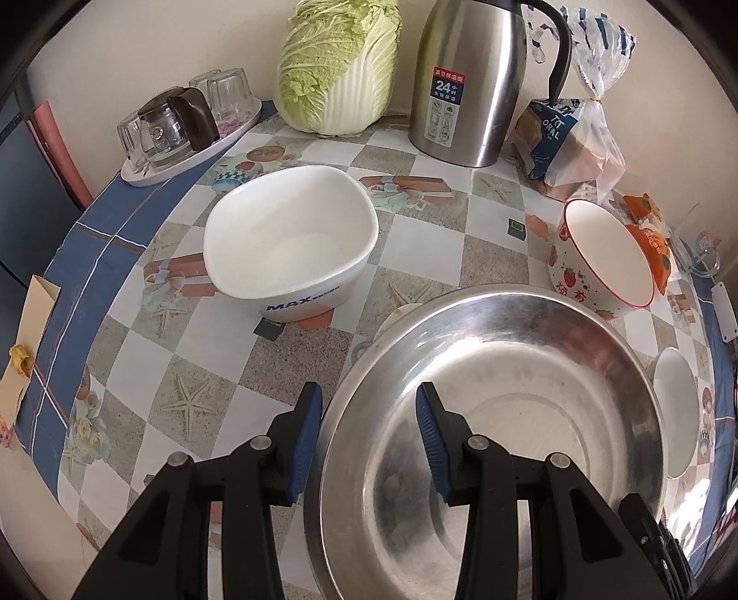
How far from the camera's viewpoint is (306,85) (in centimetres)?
22.0

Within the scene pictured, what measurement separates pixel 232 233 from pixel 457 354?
172mm

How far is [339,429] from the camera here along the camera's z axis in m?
0.106

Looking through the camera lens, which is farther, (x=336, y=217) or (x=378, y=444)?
(x=336, y=217)

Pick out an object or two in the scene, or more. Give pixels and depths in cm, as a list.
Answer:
- white MAX bowl [291, 245]: 22.8 cm

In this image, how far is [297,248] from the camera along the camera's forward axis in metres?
0.227

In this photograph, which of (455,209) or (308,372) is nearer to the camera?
(308,372)

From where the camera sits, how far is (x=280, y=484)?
6.4 cm

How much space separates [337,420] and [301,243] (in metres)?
0.166

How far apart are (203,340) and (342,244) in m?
0.136

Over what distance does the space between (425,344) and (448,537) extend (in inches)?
3.89

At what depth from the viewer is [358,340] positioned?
0.637 feet

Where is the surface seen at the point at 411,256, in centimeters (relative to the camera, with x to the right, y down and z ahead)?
(3.5, -4.9, 22.6)

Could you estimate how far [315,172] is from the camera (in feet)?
0.611

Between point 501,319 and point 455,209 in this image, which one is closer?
point 501,319

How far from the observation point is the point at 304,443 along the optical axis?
84 millimetres

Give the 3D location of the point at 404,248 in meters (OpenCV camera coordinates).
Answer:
(0.031, -0.057, 0.229)

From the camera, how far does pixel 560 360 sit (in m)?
0.155
